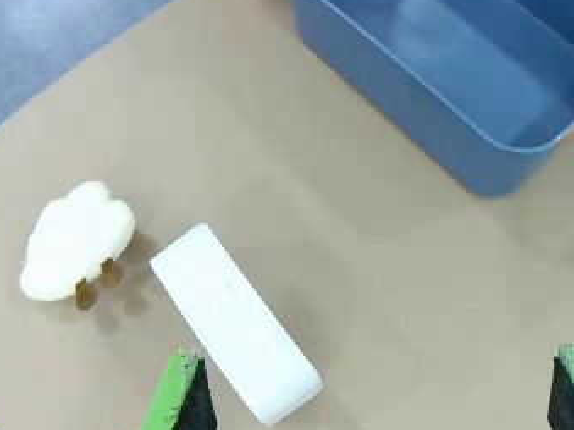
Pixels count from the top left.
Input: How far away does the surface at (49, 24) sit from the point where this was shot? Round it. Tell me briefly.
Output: 1.73 m from the camera.
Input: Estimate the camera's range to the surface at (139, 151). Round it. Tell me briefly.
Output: About 0.52 m.
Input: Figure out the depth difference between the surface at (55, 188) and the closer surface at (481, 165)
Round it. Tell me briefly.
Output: The surface at (55, 188) is farther by 0.08 m.
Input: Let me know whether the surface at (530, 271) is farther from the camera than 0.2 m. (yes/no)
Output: yes
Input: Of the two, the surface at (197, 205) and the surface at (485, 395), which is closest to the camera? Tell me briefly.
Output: The surface at (485, 395) is the nearer one.
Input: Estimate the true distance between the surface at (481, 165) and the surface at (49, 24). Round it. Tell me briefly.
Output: Around 1.66 m, point to point.
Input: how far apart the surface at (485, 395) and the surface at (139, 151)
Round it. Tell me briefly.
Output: Somewhere around 0.34 m.
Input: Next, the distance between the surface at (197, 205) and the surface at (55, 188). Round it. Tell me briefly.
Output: 0.13 m
